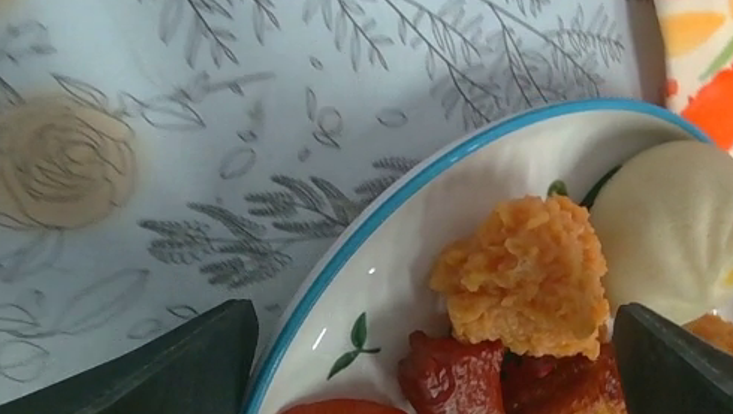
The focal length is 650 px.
Prompt: Measure the straight-line distance from the surface at <232, 103> to the pale round ball at <673, 227>. A rough figure will do.
Response: Around 4 inches

Prompt: which is nearer, the white plate at <383, 286> or the surface at <81, 85>
Response: The surface at <81, 85>

Prompt: How far away does the pale round ball at <673, 227> sit from the point where this was shot? A rough figure will do.
Response: Around 6 inches

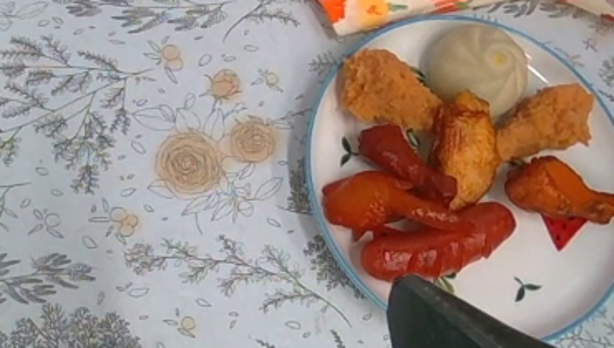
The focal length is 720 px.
Prompt: Measure the straight-line distance from the table at <156, 38> to the food at <463, 145>. A rough figure will do.
Response: Around 8 inches

Prompt: How far away does the surface at <508, 14> sit from the point where this was shot? A rough figure will do.
Response: Around 20 inches

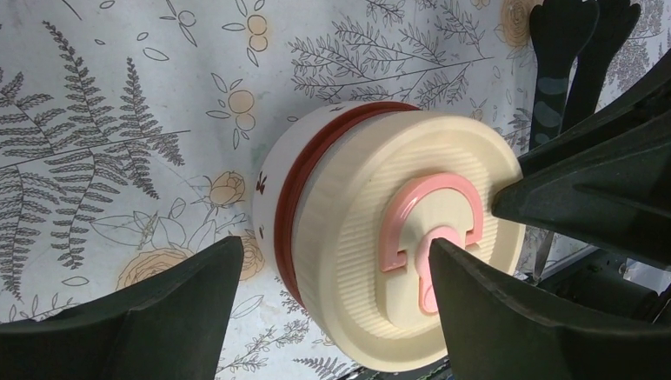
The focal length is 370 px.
Prompt: Measure the straight-line distance from the surface at <102, 364> to the cream lid at <380, 245>. A rough figure will do.
Response: Around 4 inches

Prompt: How far away does the surface at <459, 324> sit from the point where this was shot? A rough figure will do.
Response: Around 4 inches

